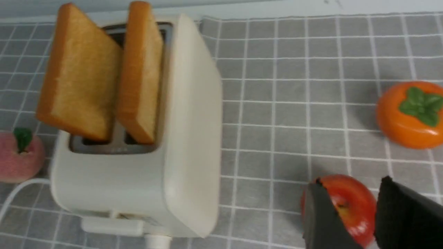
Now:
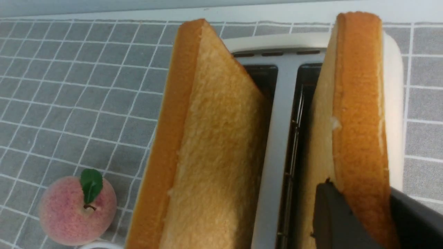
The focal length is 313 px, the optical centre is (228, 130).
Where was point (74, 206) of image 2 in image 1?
[10, 149]
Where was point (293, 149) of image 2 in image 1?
hidden
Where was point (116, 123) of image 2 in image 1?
hidden
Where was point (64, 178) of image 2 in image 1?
[1, 132]
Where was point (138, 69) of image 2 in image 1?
hidden
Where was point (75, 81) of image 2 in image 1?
[5, 69]
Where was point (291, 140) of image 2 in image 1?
hidden
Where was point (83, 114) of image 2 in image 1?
[13, 94]
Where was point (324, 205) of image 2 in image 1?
on the gripper
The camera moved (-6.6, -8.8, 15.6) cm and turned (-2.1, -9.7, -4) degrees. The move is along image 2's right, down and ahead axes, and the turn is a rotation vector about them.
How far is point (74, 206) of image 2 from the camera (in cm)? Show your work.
In image 1: (10, 149)
Lens distortion: small
Corrected for the turn = (10, 149) rotated by (2.1, 9.7, 4) degrees = (81, 124)
Shift in y = 124 - 206 = -82 px
Pixels from centre = 124 - 130 = -6 px
Depth = (focal length · move down - pixels from centre · move ahead) / shift = (313 · (-8.8) - (-6) · 15.6) / (-82) = (-2754.4 - (-93.6)) / (-82) = -2660.8 / (-82) = 32.4 cm
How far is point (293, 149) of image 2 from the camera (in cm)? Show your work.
In image 1: hidden, so can't triangulate
Estimated depth ≈ 18.6 cm
